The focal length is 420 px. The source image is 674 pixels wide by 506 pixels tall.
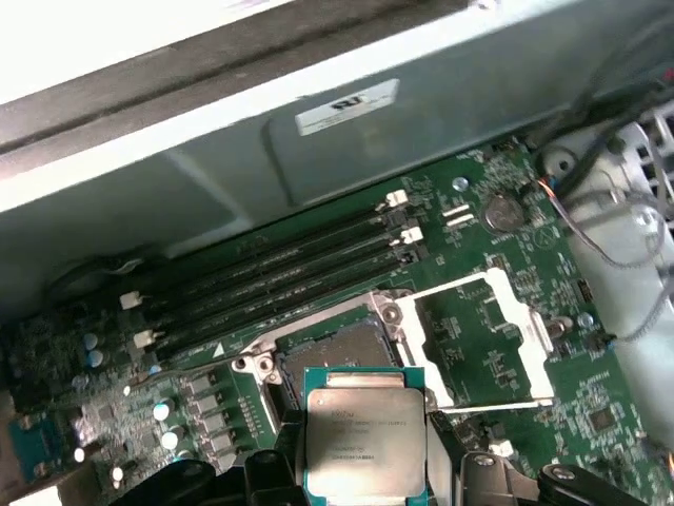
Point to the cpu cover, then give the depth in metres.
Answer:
(494, 322), 0.226 metres

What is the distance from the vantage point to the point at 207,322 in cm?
22.0

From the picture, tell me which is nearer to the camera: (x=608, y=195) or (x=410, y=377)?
(x=410, y=377)

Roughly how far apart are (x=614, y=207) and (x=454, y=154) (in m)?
0.11

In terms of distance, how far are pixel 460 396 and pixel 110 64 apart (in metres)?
0.21

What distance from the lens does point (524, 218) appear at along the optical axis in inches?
9.08

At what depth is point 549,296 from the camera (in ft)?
0.75

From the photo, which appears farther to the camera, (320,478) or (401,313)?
(401,313)

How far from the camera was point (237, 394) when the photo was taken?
0.716 feet

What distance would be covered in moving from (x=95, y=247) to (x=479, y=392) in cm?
19.8

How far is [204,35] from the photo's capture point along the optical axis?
0.255ft

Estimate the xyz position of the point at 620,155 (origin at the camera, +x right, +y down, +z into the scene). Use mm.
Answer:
(173, -63, 252)

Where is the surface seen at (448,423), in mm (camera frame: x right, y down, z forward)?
(37, 55, 138)

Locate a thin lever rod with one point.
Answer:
[495,405]

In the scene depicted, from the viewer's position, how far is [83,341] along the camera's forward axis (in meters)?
0.22

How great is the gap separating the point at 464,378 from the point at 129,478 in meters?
0.18

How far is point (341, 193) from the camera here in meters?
0.23

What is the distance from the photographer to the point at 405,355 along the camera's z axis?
8.48 inches

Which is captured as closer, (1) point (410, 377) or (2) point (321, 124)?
(2) point (321, 124)
